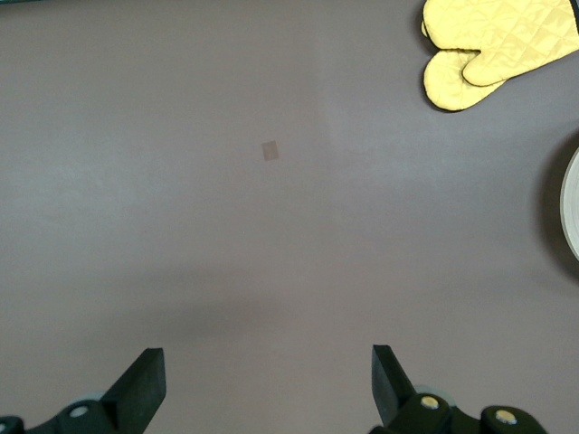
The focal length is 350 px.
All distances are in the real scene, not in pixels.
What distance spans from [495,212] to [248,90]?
456 mm

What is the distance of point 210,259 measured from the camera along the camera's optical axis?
595mm

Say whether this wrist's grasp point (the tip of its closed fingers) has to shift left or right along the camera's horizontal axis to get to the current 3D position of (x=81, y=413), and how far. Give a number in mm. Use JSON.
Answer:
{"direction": "left", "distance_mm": 52}

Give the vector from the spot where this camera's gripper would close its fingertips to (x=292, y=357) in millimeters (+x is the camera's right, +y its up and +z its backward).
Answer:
(11, -172, -436)

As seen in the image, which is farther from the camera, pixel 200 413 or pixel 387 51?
pixel 200 413

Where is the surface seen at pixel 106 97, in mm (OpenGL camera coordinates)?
(-313, 209, -586)

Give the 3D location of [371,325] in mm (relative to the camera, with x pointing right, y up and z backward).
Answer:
(134, -177, -593)

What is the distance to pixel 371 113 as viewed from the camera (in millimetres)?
574

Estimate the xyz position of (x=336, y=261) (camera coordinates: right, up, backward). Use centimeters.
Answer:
(7.5, -6.8, -58.9)

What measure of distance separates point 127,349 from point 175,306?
4.58 inches

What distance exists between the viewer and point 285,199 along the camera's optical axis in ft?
1.919

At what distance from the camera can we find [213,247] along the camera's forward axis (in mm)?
593

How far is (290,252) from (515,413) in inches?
19.68

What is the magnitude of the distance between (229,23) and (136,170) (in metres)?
0.290

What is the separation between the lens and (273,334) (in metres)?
0.599

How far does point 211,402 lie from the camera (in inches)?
23.98

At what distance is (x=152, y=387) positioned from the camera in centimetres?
13.8

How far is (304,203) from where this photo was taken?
0.585m

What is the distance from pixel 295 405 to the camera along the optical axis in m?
0.605

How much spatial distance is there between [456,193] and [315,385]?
1.322ft

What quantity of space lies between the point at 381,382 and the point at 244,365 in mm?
521

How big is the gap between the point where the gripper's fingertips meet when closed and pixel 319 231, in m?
0.428

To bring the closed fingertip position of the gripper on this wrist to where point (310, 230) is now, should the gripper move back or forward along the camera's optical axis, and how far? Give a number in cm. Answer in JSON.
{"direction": "forward", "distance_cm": 42.2}
